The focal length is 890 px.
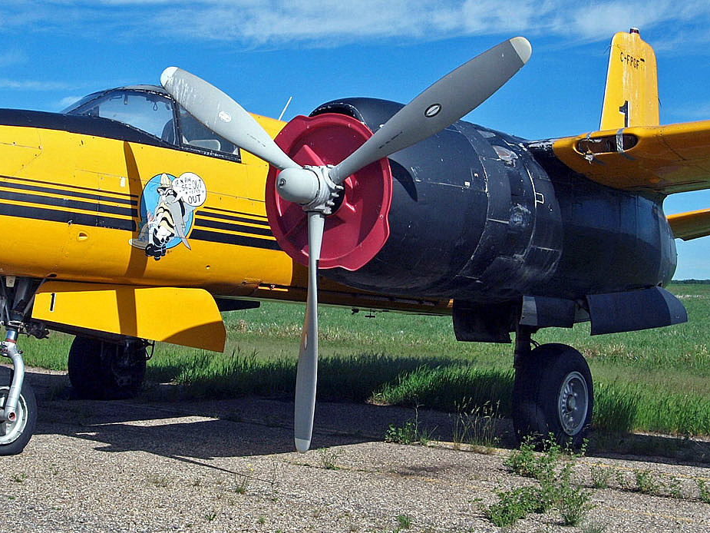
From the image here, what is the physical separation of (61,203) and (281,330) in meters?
21.4

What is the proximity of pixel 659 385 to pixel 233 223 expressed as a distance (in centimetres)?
1035

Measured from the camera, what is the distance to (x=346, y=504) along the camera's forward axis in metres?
6.56

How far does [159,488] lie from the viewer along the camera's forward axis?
6.87 metres

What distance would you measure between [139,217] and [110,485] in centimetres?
265

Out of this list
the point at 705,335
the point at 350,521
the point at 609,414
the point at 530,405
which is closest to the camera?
the point at 350,521

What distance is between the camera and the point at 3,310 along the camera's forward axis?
818 cm

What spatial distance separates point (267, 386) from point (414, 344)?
11549mm

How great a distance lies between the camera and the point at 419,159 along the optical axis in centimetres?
777

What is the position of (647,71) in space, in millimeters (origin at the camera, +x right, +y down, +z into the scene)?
(4533, -3040, 13873)

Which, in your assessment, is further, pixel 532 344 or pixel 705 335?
pixel 705 335

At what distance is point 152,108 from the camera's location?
29.3 feet

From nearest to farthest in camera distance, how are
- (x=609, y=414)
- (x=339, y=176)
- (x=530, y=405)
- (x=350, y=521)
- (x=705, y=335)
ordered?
(x=350, y=521), (x=339, y=176), (x=530, y=405), (x=609, y=414), (x=705, y=335)

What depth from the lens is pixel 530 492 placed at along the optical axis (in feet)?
22.4

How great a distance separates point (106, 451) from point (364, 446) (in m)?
2.71

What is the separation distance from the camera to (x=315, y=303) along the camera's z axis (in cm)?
750

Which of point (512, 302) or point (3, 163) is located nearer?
point (3, 163)

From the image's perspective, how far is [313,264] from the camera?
7.55 meters

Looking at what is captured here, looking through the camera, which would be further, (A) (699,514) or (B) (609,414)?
(B) (609,414)

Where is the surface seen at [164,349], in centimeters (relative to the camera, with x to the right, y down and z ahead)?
(-470, 203, 2173)

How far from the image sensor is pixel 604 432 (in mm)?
11170

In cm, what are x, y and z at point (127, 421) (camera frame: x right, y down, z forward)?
(-274, 186, 1065)

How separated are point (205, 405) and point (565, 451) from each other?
17.4 ft
